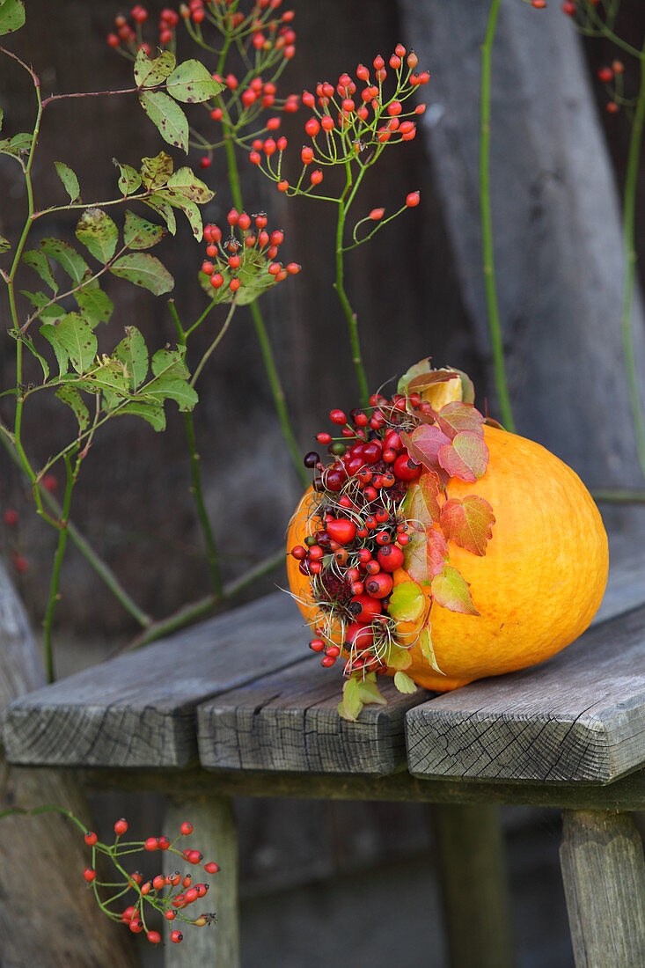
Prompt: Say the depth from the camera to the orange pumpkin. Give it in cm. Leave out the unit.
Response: 83.7

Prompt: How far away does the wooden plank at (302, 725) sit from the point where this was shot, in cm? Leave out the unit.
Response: 87.9

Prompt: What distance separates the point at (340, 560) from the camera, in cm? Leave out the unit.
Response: 82.0

